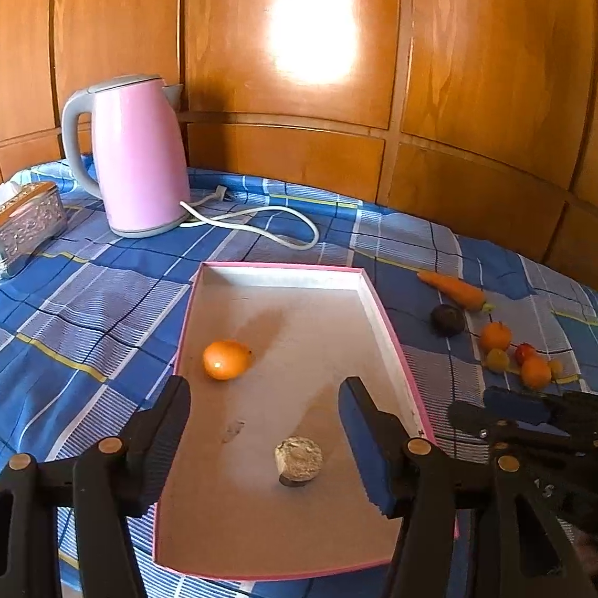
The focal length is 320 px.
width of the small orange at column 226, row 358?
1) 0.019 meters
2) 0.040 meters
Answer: 2
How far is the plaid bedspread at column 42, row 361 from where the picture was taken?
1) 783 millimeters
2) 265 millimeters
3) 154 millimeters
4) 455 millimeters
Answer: 2
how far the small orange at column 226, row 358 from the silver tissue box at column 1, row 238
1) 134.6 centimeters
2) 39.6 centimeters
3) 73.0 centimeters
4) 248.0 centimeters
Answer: 2
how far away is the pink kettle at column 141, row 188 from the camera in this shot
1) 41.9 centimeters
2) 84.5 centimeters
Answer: 1
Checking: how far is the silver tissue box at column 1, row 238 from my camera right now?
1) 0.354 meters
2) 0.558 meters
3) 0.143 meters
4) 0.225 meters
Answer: 1
